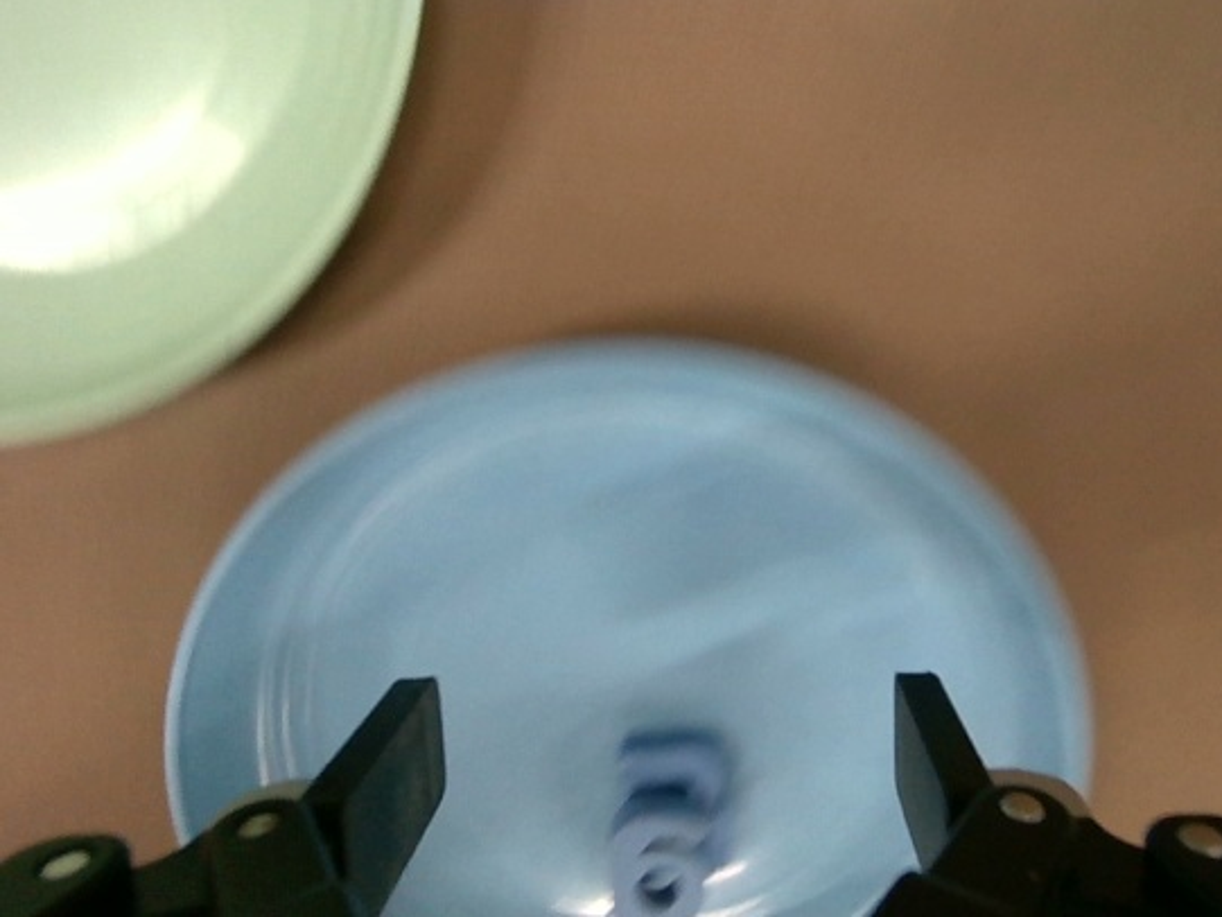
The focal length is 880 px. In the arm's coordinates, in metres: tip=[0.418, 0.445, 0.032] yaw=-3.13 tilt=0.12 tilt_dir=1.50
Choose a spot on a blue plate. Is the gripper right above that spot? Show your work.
Blue plate: pixel (620, 538)
Where the gripper would land: (678, 617)
Gap right in the image ≈ -0.012 m
Gap up in the image ≈ 0.019 m
Image right, in the arm's axes = (cos(yaw), sin(yaw)) = (cos(-3.13), sin(-3.13)) = (-1.000, -0.012)
Image up, in the arm's axes = (-sin(yaw), cos(yaw)) = (0.012, -1.000)
Move = gap right · image right + gap up · image up = -0.012 · (-1.000, -0.012) + 0.019 · (0.012, -1.000) = (0.012, -0.019) m
Goal = tip + move = (0.418, 0.445) + (0.012, -0.019) = (0.430, 0.426) m
Distance to move = √(0.012² + (-0.019)²) = 0.022 m
Lined up (within 0.02 m)? 0.022 ≥ 0.02, so no
